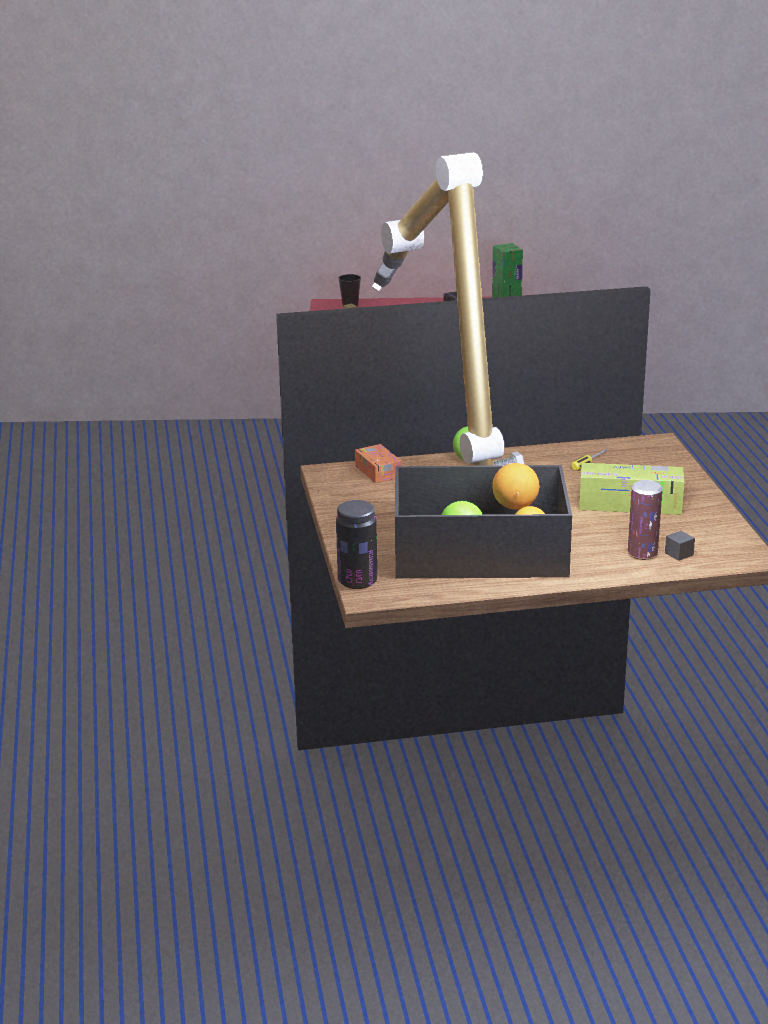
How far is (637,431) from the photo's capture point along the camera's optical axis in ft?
11.43

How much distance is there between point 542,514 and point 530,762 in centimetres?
114.6

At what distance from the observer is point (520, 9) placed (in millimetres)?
4833

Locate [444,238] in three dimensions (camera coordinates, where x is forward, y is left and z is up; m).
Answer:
(5.162, -0.198, 0.897)

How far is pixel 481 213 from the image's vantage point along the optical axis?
5.12 meters

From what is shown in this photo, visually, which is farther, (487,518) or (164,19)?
(164,19)

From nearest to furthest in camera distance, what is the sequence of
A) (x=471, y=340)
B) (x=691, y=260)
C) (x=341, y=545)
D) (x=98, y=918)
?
(x=341, y=545), (x=471, y=340), (x=98, y=918), (x=691, y=260)

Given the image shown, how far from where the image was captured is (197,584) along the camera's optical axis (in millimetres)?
4422

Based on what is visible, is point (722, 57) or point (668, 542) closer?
point (668, 542)

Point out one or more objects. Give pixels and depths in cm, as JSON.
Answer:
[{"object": "box", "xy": [377, 463], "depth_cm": 304.9}, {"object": "can", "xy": [644, 519], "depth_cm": 272.6}]

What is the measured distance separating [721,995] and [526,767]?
0.79 meters

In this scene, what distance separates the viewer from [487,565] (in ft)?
8.87

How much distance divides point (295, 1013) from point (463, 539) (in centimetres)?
98.4

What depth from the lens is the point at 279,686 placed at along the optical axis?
3.95m

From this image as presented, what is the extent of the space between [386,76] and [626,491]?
245.2cm

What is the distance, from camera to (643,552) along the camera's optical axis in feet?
9.04

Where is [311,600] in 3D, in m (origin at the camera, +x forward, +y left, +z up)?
(3.531, 0.163, -0.198)

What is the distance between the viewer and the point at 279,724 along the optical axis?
380.4 centimetres
